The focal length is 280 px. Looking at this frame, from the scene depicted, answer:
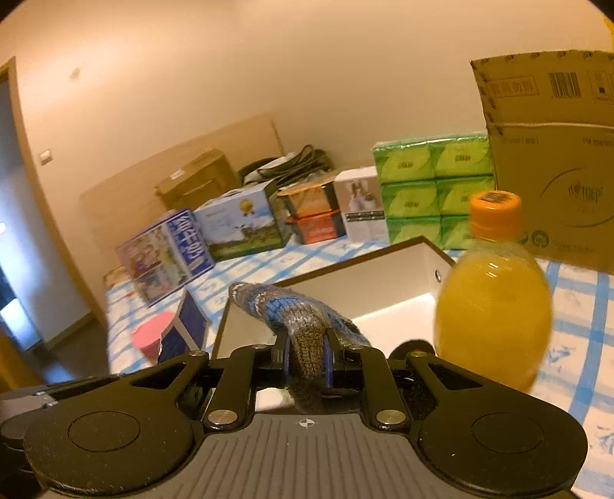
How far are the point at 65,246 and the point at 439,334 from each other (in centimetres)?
183.5

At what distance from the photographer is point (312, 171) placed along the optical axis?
1.428 m

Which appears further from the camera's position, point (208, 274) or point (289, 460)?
point (208, 274)

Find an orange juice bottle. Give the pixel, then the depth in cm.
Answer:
[495, 299], 13.3 cm

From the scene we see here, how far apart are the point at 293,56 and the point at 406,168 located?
1.266 metres

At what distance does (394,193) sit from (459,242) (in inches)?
7.24

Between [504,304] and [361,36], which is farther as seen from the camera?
[361,36]

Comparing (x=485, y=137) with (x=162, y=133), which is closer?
(x=485, y=137)

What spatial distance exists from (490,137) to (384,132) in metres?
0.875

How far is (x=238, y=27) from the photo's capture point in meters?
1.463

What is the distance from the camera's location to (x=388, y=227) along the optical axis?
65.8 centimetres

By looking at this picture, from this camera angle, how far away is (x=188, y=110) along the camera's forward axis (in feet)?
4.870

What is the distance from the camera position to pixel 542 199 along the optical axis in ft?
1.274

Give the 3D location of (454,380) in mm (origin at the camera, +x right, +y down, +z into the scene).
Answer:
(44, 35, 74)

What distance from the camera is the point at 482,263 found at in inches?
5.48

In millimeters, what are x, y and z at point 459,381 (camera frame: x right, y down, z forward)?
(45, 35, 72)

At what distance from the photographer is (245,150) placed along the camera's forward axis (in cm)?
172.8

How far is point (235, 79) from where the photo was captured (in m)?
1.588
